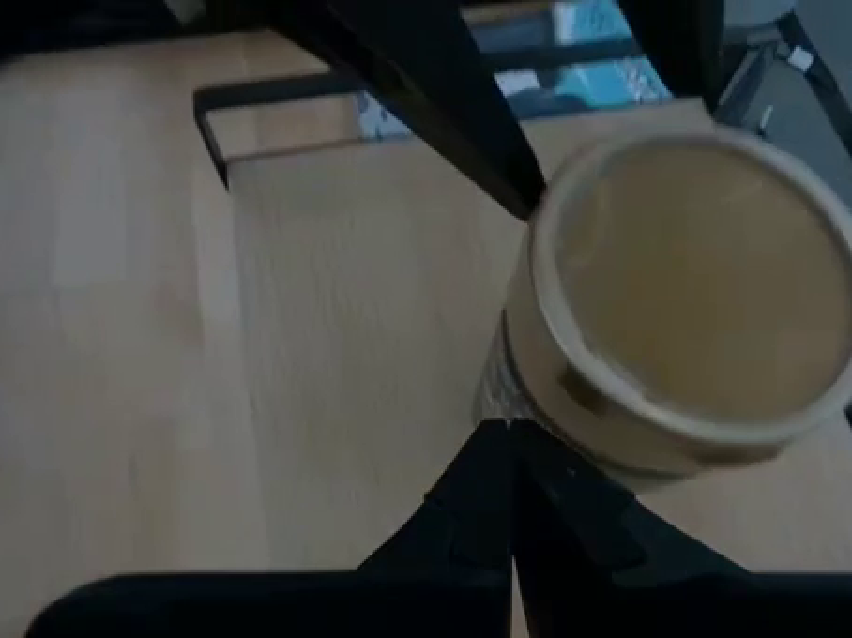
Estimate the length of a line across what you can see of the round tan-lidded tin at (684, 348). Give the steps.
Actual span ≈ 6.2 cm
Endpoints: (643, 468), (756, 140)
Span in pixels = sqrt((756 - 643)^2 + (468 - 140)^2) = 347 px
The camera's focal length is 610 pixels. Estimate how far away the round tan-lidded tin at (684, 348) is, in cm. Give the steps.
Distance = focal length * actual span / span in pixels = 610 * 6.2 / 347 = 10.9 cm
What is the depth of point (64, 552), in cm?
31.1
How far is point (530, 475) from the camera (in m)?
0.08
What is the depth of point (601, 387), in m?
0.10
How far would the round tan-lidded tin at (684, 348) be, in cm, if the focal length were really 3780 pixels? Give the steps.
Distance = focal length * actual span / span in pixels = 3780 * 6.2 / 347 = 67.5 cm
